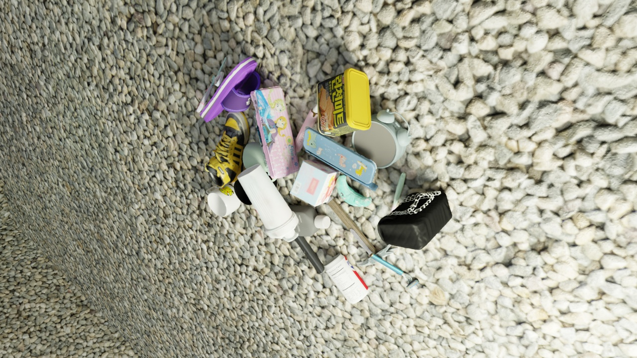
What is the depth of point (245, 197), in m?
1.286
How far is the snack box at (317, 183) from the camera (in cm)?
116.3
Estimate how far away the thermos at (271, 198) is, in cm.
124.6
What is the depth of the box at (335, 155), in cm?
110.8
